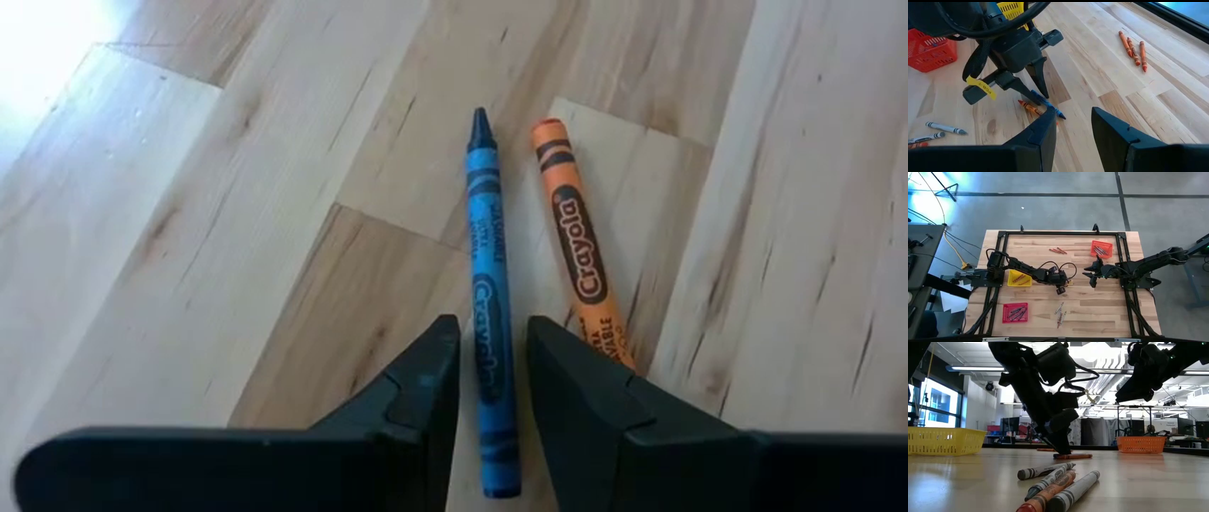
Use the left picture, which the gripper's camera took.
Which way must you shift to be aligned with the orange crayon at pixel x=581, y=256: left or right?
right

Alignment to the blue crayon at pixel x=484, y=271, two components please: lateral and vertical. I need it in centimeters. Digits only. Use signs: + is left and down.
0.4, -1.6

